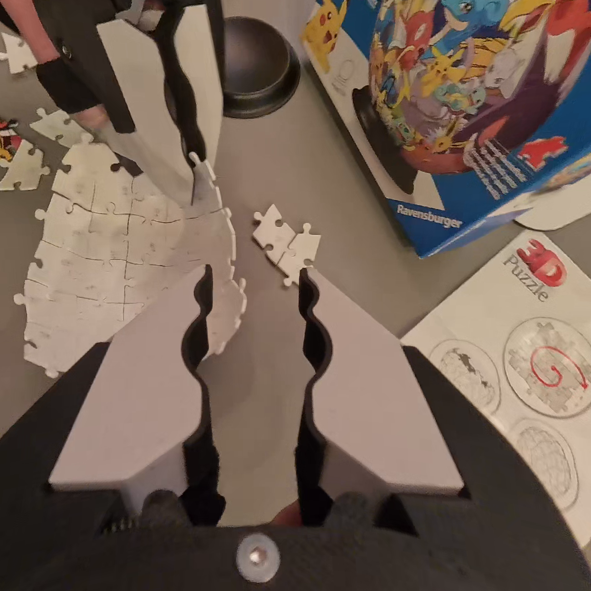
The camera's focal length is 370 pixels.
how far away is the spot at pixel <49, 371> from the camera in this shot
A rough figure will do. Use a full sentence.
From where the picture was taken, the spot at pixel <49, 371> is about 18 centimeters away.

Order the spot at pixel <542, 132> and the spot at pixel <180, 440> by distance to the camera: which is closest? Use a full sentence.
Of the spot at pixel <542, 132> and the spot at pixel <180, 440>, the lower depth value goes to the spot at pixel <180, 440>.

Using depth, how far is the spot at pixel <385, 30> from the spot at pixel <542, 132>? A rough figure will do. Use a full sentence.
Measured point to point, the spot at pixel <385, 30> and the spot at pixel <542, 132> are 11 centimeters apart.

